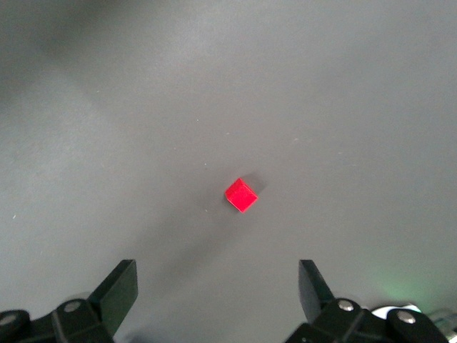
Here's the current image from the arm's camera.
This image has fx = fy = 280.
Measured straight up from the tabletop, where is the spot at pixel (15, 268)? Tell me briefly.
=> Relative to the tabletop, the height of the spot at pixel (15, 268) is 0.0 cm.
